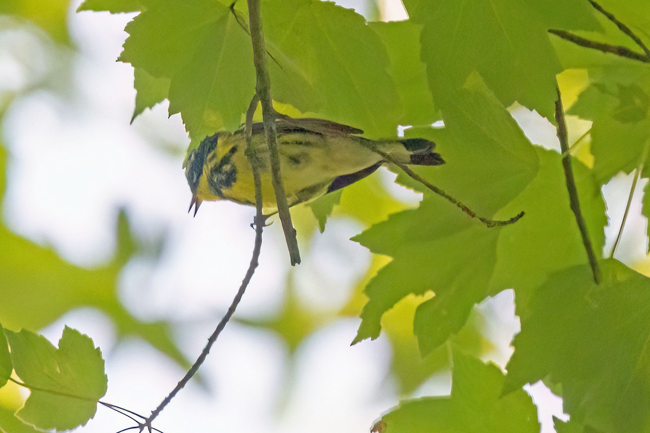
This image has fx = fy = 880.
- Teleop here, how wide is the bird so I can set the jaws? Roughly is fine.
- approximately 4 cm
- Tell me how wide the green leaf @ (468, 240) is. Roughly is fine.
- approximately 9 cm
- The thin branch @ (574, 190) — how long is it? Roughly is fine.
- approximately 8 cm
